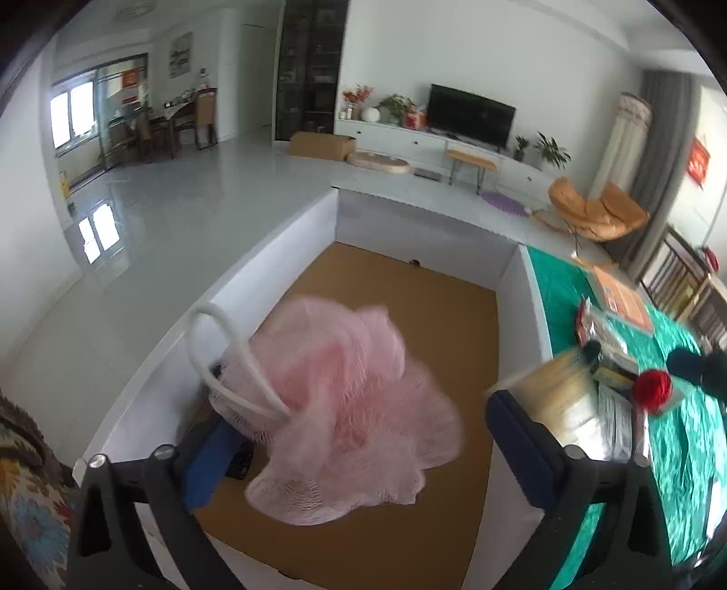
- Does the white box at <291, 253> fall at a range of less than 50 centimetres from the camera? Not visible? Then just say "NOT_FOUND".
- Yes
